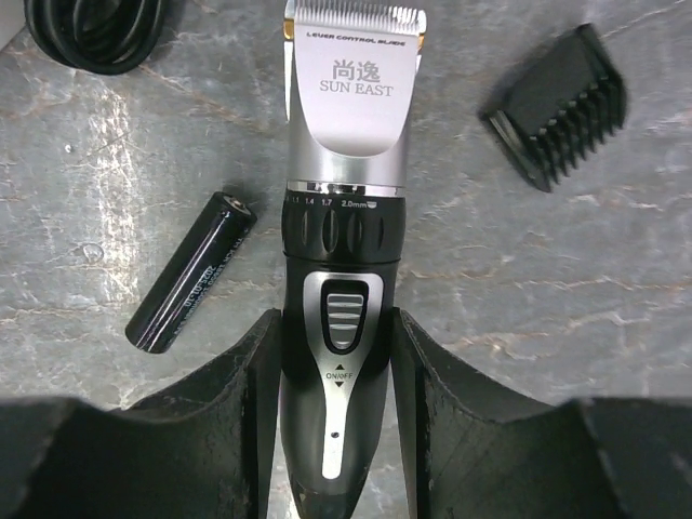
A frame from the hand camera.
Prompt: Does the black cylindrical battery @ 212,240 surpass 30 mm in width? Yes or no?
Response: No.

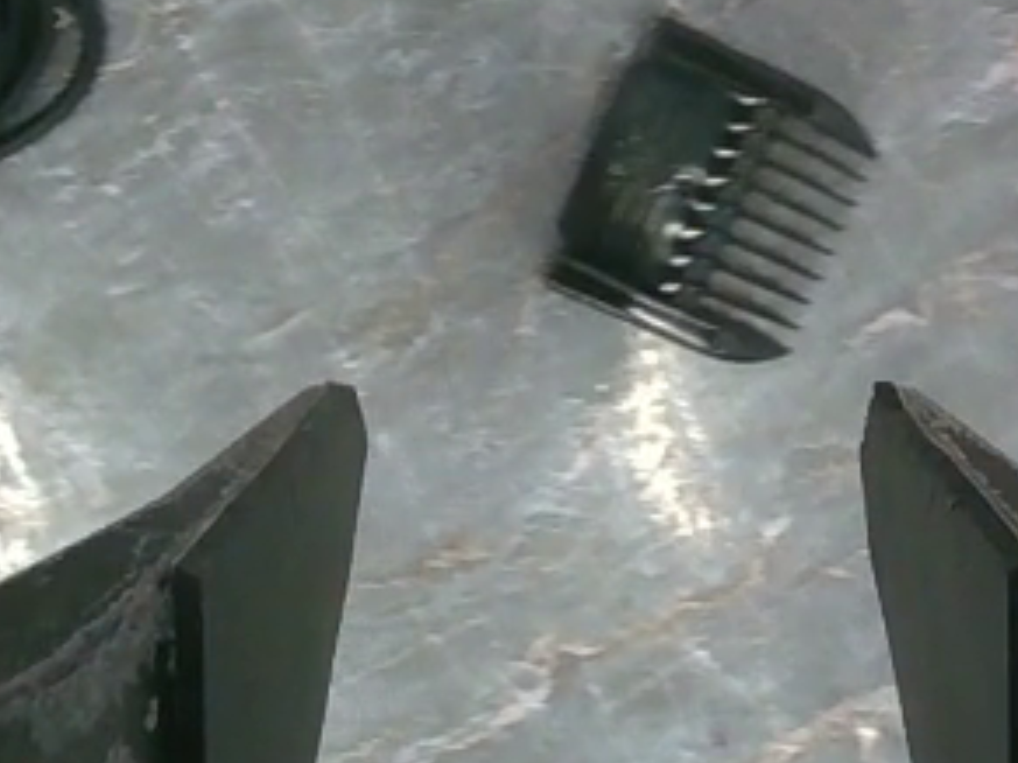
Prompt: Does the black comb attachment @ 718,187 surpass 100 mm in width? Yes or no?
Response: No.

